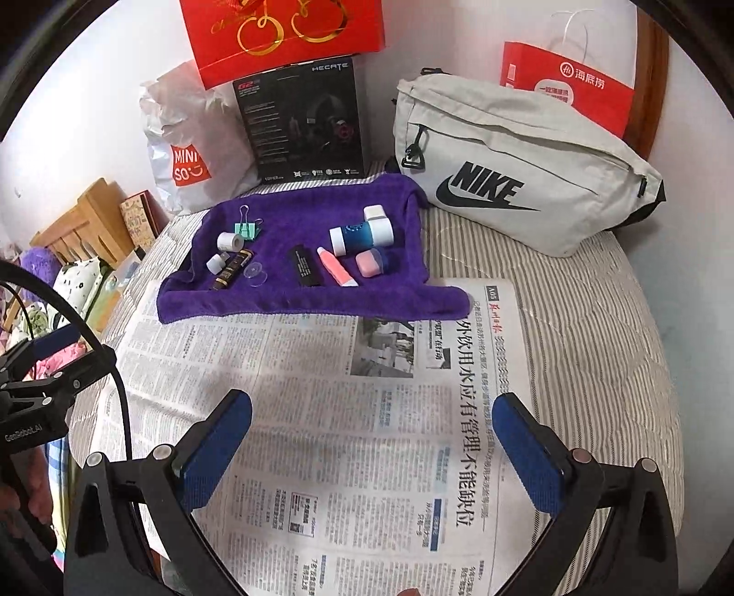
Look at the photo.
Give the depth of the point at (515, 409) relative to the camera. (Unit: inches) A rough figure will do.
4 in.

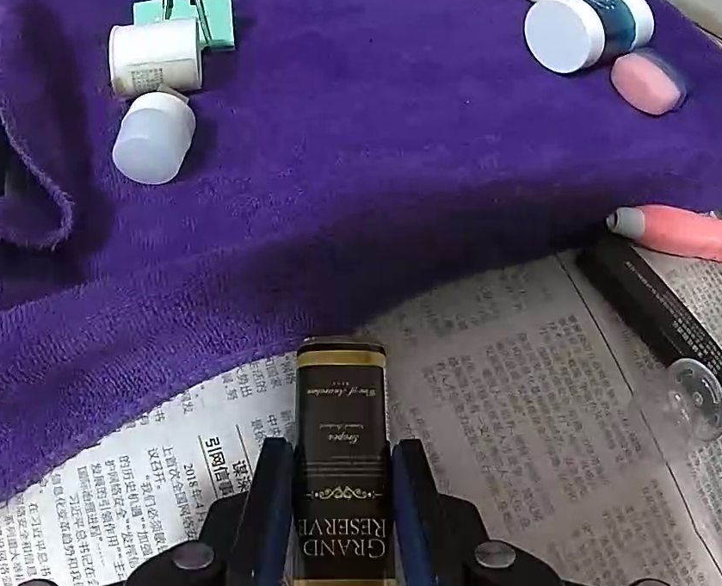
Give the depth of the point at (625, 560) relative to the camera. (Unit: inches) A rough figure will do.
5 in.

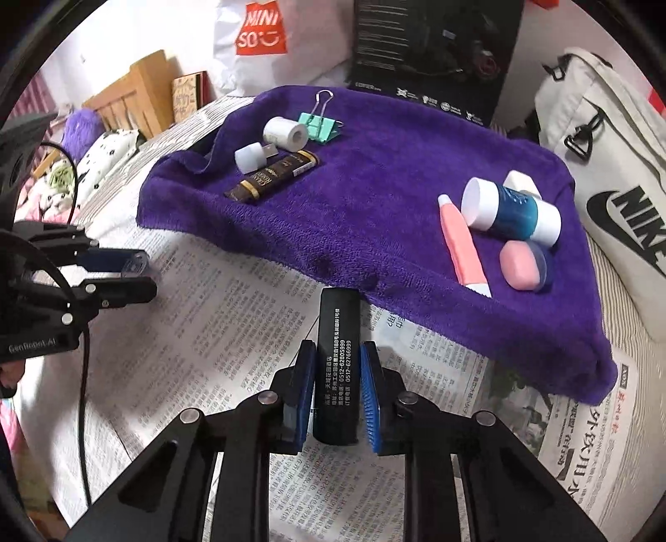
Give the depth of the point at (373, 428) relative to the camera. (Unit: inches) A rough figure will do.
3 in.

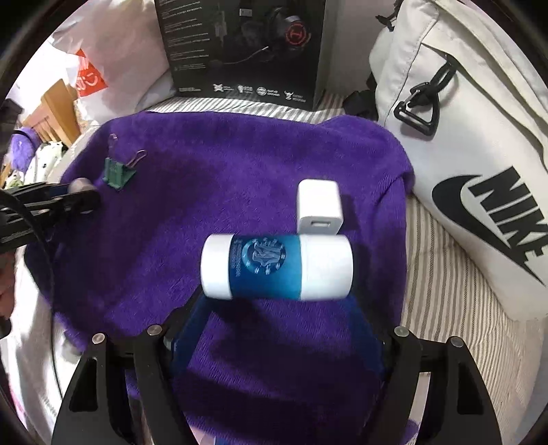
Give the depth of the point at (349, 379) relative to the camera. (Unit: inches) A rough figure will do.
4 in.

